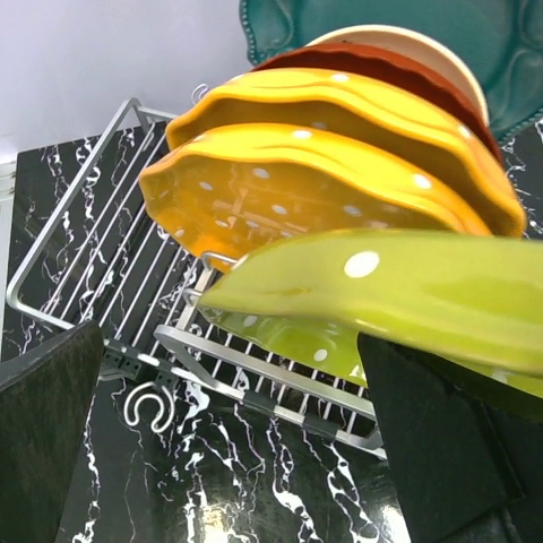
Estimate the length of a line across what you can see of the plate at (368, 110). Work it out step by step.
True size ≈ 13.3 cm
Opposite edges: (206, 95), (505, 175)
Size in pixels = sqrt((505 - 206)^2 + (175 - 95)^2) = 310 px
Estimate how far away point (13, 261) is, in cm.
59.2
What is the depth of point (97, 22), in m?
0.51
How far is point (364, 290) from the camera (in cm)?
9.6
